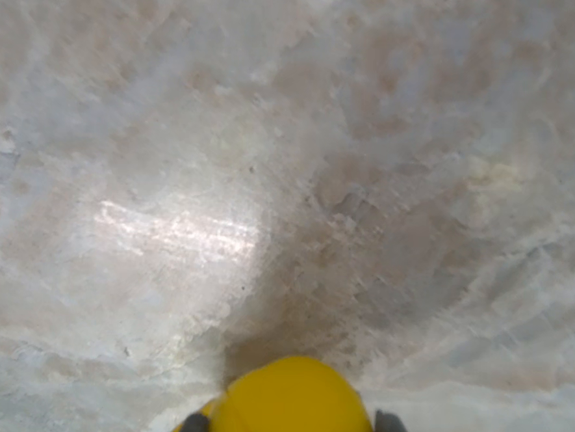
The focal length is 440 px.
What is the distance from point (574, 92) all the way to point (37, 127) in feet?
0.388

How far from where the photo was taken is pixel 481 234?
99mm

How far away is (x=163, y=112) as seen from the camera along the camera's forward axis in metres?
0.098

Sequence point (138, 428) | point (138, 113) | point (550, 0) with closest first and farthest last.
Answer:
1. point (550, 0)
2. point (138, 113)
3. point (138, 428)

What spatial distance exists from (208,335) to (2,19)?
8.8cm

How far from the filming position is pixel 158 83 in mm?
95

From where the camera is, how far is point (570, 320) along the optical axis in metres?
0.105

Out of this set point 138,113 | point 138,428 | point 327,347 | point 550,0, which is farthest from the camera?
point 138,428

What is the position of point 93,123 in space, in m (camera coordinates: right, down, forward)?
(-0.046, -0.021, 0.102)

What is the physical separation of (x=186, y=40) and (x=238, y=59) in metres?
0.012

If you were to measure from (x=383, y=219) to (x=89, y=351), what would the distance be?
0.317ft

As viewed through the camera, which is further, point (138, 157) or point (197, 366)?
point (197, 366)

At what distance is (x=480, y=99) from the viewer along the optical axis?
0.086 metres

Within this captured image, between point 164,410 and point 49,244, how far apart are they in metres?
0.060

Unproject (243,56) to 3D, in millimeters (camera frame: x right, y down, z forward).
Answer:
(-9, -31, 90)

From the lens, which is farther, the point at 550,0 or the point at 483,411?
the point at 483,411

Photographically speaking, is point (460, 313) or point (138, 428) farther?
point (138, 428)

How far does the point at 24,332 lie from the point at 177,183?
74mm

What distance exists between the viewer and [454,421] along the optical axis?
0.124m

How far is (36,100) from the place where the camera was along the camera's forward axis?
4.02 inches

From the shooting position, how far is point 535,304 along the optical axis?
0.104 meters

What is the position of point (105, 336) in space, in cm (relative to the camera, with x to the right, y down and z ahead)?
(-5.4, 3.3, 13.2)

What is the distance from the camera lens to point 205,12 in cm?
8.7
